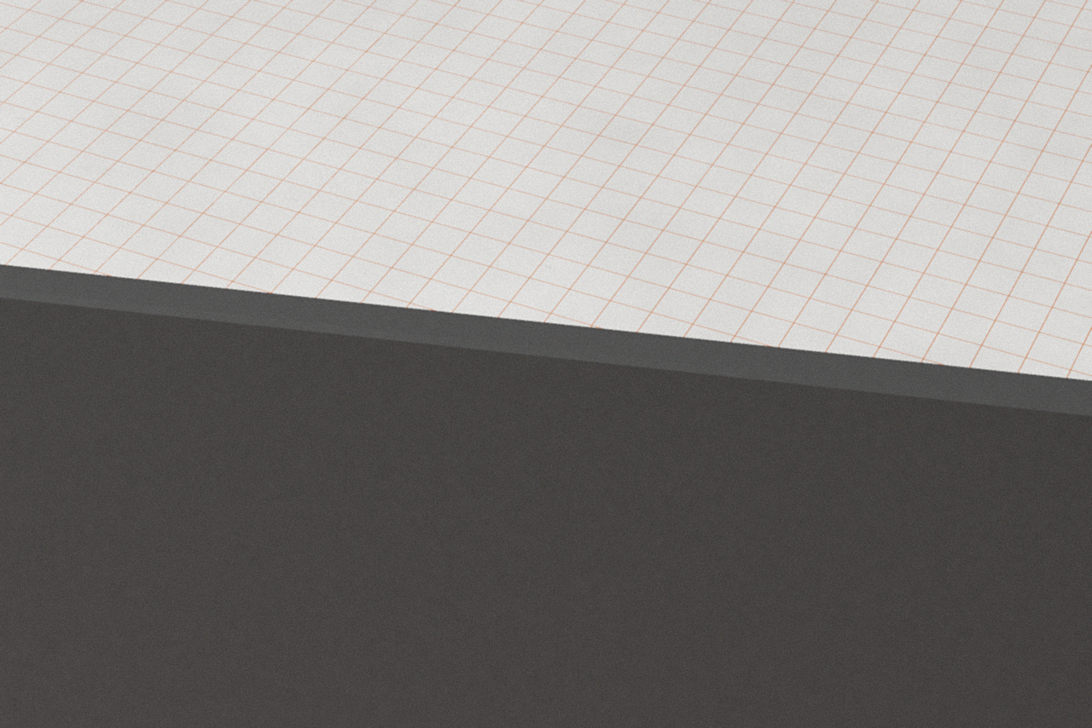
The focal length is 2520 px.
the surface at column 520, row 636 distance from lens (centimetres) = 46.4
the surface at column 473, row 514 distance from lens (centimetres) = 44.2
the surface at column 129, row 580 distance from lens (centimetres) = 47.2
the surface at column 357, row 688 distance from lens (centimetres) = 48.4
the surface at column 854, row 689 distance from lens (centimetres) = 45.8
the surface at column 854, row 352 distance from lens (centimetres) = 76.9
distance camera to the surface at column 668, row 637 (centimetres) = 45.7
